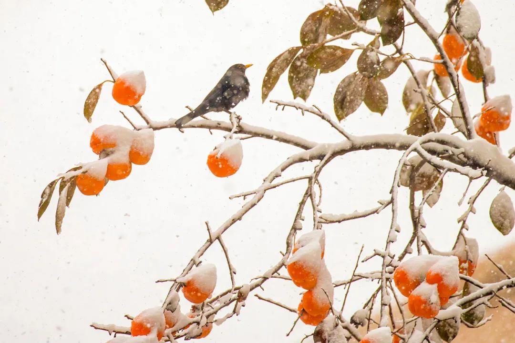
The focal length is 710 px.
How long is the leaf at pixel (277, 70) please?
0.15m
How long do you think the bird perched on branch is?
0.26m
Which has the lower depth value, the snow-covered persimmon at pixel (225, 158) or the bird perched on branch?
the snow-covered persimmon
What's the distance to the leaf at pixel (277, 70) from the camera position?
1.67m
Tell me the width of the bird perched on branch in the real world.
0.08m
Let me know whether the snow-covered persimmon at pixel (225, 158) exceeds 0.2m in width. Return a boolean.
false
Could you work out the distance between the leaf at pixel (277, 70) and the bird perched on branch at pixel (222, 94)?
0.26m
